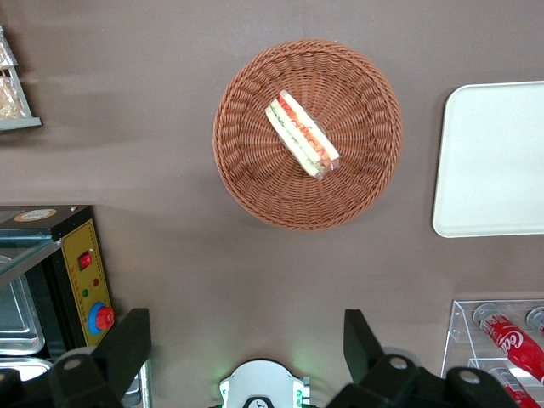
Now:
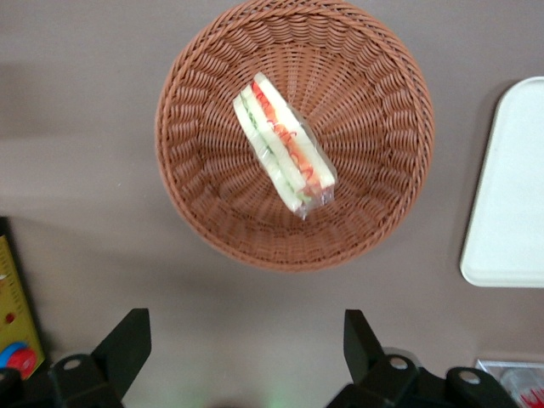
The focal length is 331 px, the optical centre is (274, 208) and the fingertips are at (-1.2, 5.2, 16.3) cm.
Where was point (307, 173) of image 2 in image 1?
[321, 151]
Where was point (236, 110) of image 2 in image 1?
[268, 115]
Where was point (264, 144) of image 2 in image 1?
[290, 136]
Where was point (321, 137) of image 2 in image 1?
[326, 132]
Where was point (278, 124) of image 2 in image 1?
[298, 122]
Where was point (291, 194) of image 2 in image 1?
[311, 165]
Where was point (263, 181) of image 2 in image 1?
[286, 166]
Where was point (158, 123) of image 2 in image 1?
[215, 126]
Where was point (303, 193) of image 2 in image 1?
[319, 164]
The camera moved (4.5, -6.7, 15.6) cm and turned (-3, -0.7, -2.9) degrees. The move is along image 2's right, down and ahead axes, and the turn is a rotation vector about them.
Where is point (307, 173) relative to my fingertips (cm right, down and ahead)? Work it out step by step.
Match in image 1: (321, 151)
Lens distortion: small
Corrected for the turn = (321, 151) rotated by (3, 0.7, 2.9) degrees = (329, 135)
Disparity in y = 135 - 173 = -38 px
Pixels from centre = 135 - 208 = -73 px
Depth = (focal length × move down - pixels from centre × move ahead) / disparity = (331 × (-6.7) - (-73) × 15.6) / (-38) = (-2217.7 - (-1138.8)) / (-38) = -1078.9 / (-38) = 28.4 cm
Right of the camera = (x - centre x) × depth / focal length = (307 - 274) × 28.4 / 331 = 2.8 cm
Down from the camera = (y - centre y) × depth / focal length = (173 - 208) × 28.4 / 331 = -3.0 cm
From the fingertips = (right, down, depth) - fingertips = (2.8, -3.0, 28.4) - (-1.2, 5.2, 16.3) = (4.0, -8.2, 12.1) cm
Between the fingers? no
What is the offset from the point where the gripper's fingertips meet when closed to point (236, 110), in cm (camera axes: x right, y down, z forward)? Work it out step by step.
Match in image 1: (268, 115)
Lens distortion: small
Corrected for the turn = (268, 115) rotated by (3, 0.7, 2.9) degrees = (277, 96)
Disparity in x = 277 - 236 = 41 px
Pixels from centre = 277 - 274 = 3 px
Depth = (focal length × move right - pixels from centre × move ahead) / disparity = (331 × 4.5 - 3 × 15.6) / 41 = (1489.5 - 46.8) / 41 = 1442.7 / 41 = 35.2 cm
Right of the camera = (x - centre x) × depth / focal length = (236 - 274) × 35.2 / 331 = -4.0 cm
Down from the camera = (y - centre y) × depth / focal length = (110 - 208) × 35.2 / 331 = -10.4 cm
From the fingertips = (right, down, depth) - fingertips = (-4.0, -10.4, 35.2) - (-1.2, 5.2, 16.3) = (-2.8, -15.6, 18.9) cm
Between the fingers? no
